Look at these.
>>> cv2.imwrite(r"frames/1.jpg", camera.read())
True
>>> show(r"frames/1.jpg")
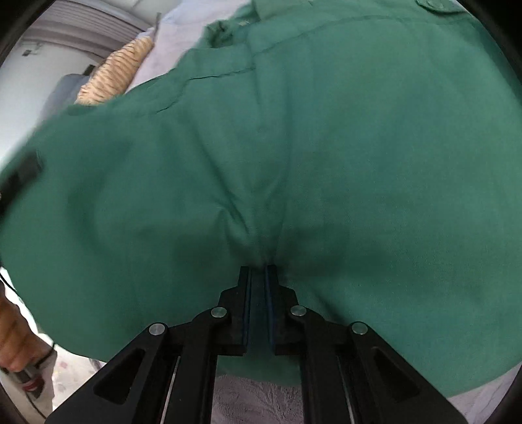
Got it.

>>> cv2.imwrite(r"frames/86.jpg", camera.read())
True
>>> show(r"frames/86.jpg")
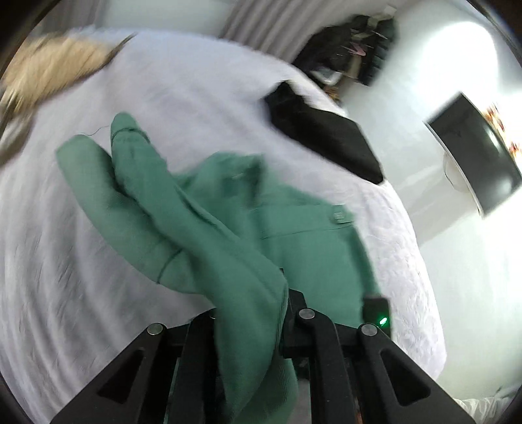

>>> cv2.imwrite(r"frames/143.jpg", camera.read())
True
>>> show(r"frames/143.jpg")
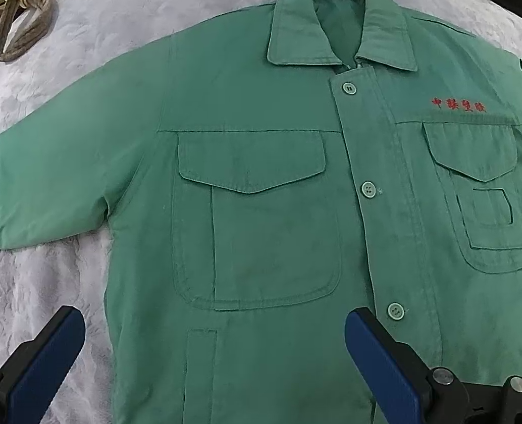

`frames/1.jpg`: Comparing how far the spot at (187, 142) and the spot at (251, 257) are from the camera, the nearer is the spot at (251, 257).
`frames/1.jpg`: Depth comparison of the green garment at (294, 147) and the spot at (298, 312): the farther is the green garment at (294, 147).
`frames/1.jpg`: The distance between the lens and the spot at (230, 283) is 0.120 m.
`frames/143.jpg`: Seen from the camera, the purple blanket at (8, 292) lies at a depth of 0.261 m.
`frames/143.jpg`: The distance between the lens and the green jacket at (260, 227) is 0.257 m.
